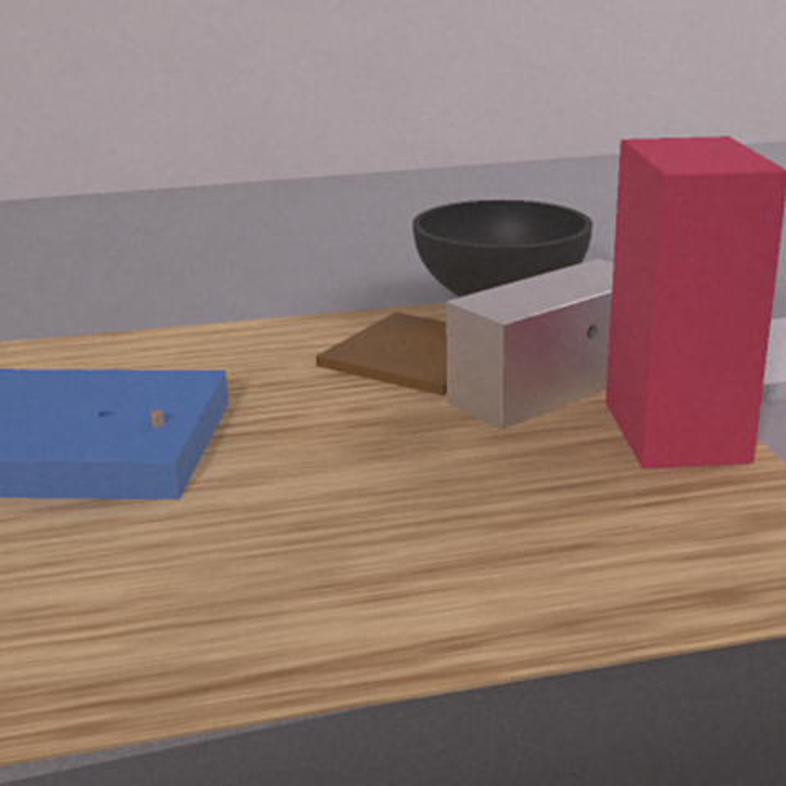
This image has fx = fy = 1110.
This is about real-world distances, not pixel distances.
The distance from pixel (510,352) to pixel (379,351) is 11.3 cm.
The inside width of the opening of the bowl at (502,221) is 10.4 cm.
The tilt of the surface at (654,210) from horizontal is 90°.
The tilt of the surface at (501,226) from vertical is 19°.
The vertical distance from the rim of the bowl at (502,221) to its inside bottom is 4.3 cm.
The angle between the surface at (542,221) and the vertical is 12°.
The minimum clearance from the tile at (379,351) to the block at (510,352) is 0.8 cm.
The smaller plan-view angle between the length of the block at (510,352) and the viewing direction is 54°.
